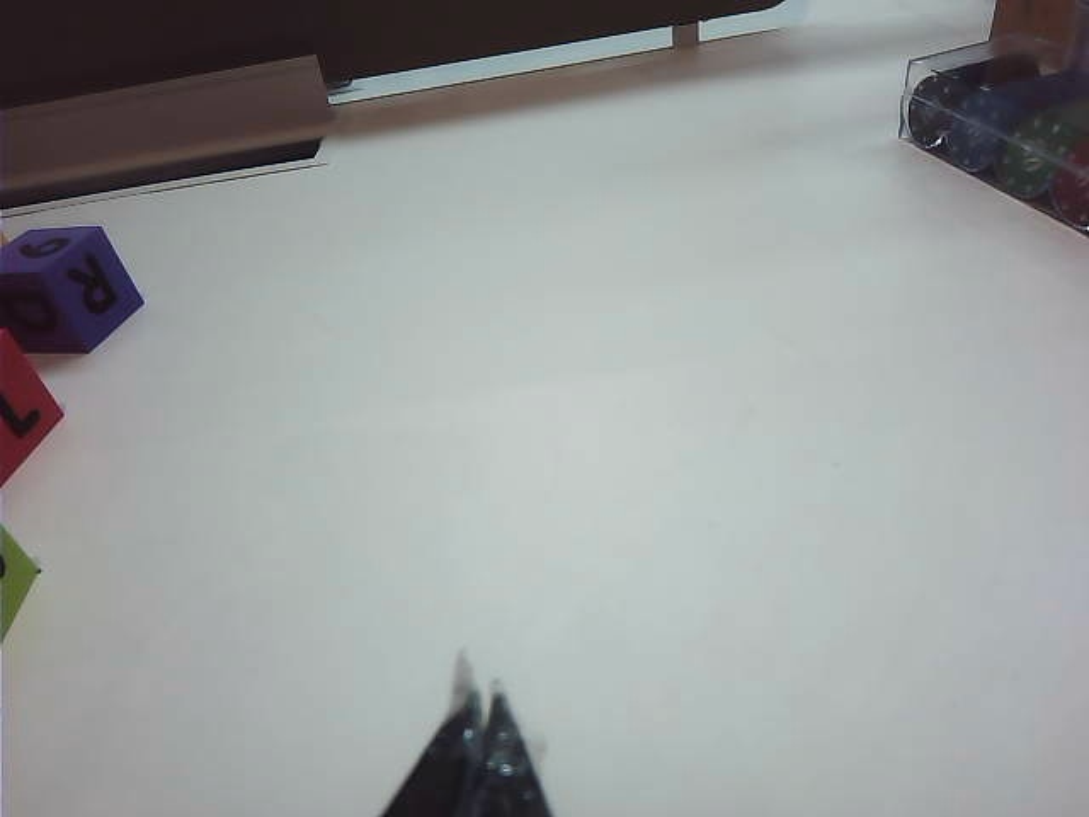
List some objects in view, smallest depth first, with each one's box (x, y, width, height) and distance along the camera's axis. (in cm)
red letter cube: [0, 329, 63, 156], 34.9 cm
poker chip: [995, 104, 94, 95], 38.1 cm
clear plastic box: [900, 36, 189, 199], 39.9 cm
purple letter cube: [0, 226, 143, 126], 39.9 cm
poker chip: [946, 73, 143, 101], 41.2 cm
poker chip: [907, 54, 131, 96], 44.4 cm

